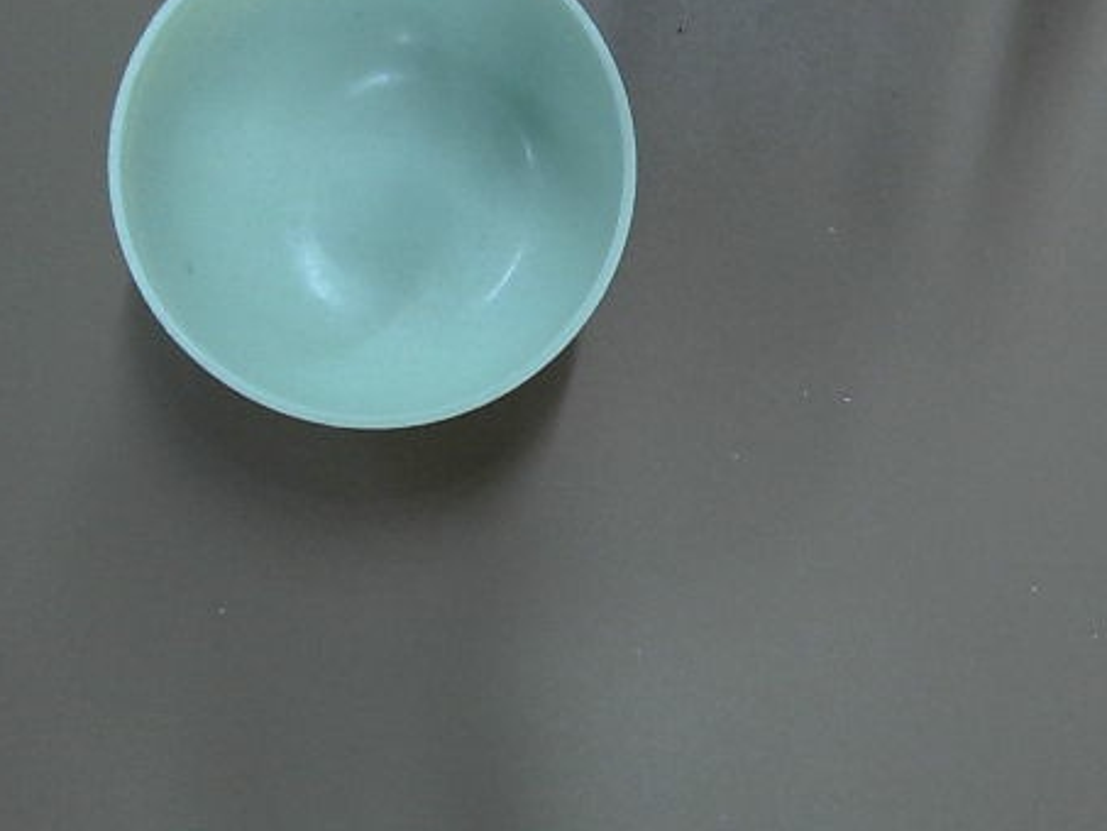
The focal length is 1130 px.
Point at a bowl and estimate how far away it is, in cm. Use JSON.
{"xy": [372, 145], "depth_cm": 34.1}
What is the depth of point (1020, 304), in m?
0.351
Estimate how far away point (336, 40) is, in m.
0.328
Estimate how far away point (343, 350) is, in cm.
33.2
